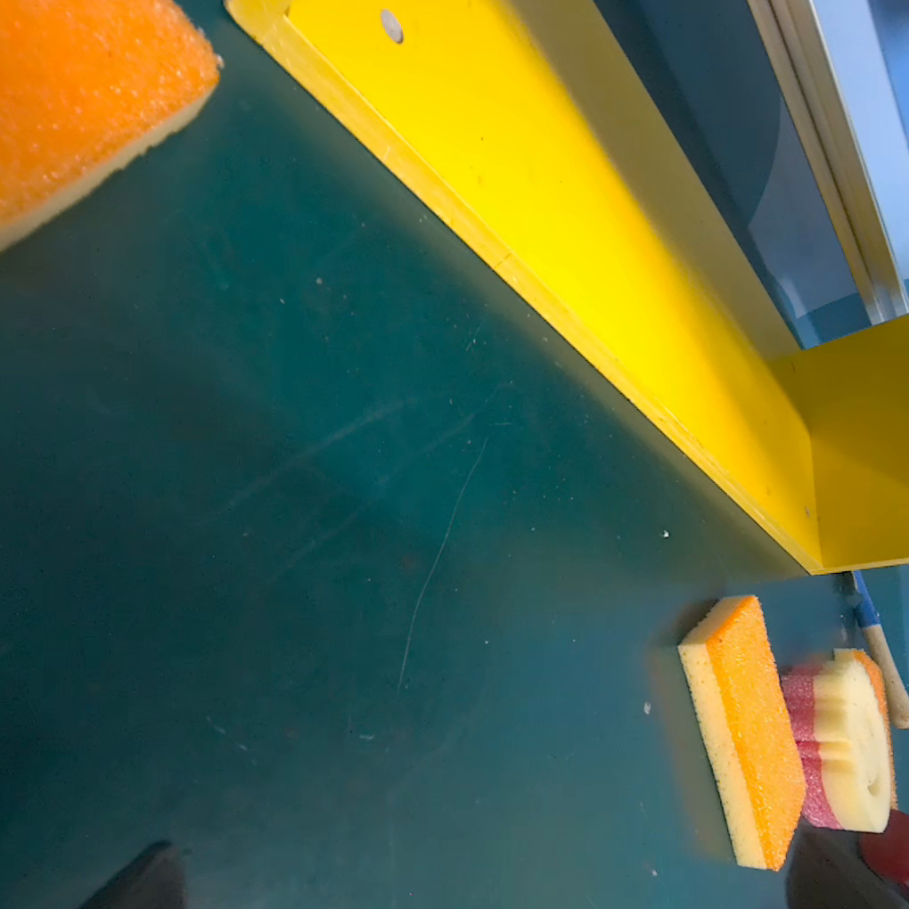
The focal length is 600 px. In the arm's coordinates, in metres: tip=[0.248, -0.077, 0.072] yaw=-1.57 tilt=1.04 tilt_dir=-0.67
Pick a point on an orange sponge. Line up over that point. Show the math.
Orange sponge: at (727, 653)
Where the gripper would land: (266, 820)
Error right in the picture ≈ 0.227 m
Error up in the picture ≈ 0.046 m
Picture right, in the arm's axes = (cos(yaw), sin(yaw)) = (cos(-1.57), sin(-1.57)) = (0.001, -1.000)
Picture up, in the arm's axes = (-sin(yaw), cos(yaw)) = (1.000, 0.001)
Move = error right × picture right + error up × picture up = 0.227 × (0.001, -1.000) + 0.046 × (1.000, 0.001) = (0.046, -0.227) m
New position = tip + move = (0.248, -0.077) + (0.046, -0.227) = (0.294, -0.304) m
Length of the move = √(0.046² + (-0.227)²) = 0.232 m
Lined up before moving (within 0.02 m)? 0.232 ≥ 0.02, so no
